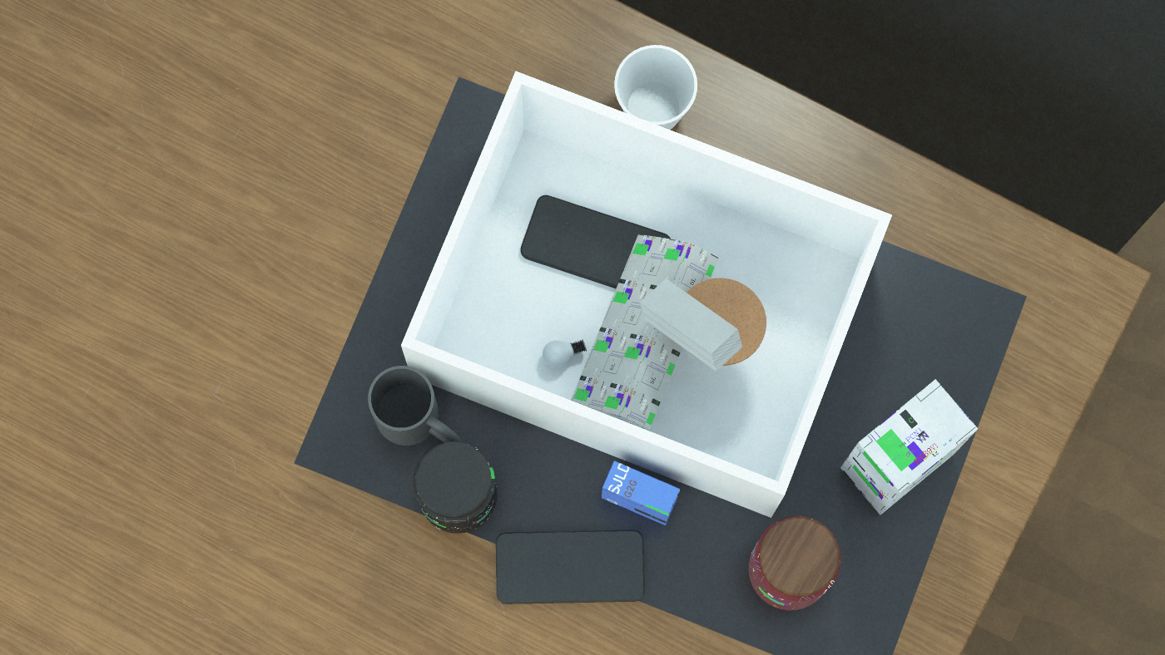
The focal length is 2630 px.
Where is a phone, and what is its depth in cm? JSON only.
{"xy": [581, 240], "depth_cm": 275.4}
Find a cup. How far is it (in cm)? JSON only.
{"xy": [656, 85], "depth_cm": 279.6}
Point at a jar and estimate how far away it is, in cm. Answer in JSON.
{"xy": [455, 487], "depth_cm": 259.7}
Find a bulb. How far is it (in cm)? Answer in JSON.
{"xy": [561, 352], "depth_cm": 271.0}
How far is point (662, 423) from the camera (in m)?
2.72
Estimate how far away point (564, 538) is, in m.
2.69
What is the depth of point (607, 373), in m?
2.67
